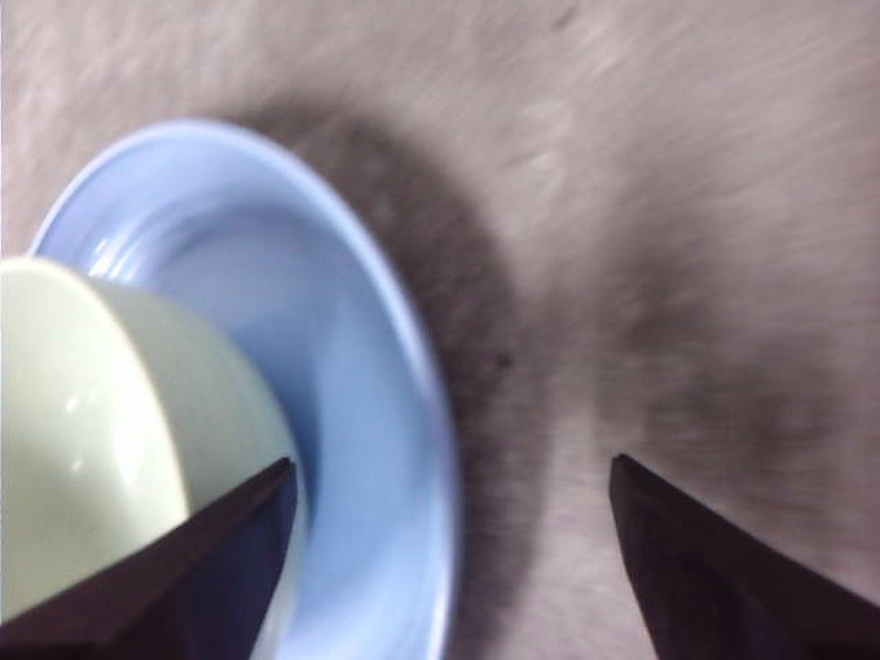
Within 3.6 centimetres, is the end effector aimed at the plate located at x=194, y=212?
No.
How far in front of the tool tip does the plate located at x=194, y=212 sit along the gripper's axis, ignoring sideways offset (cm)? Spell it out.
Nine centimetres.
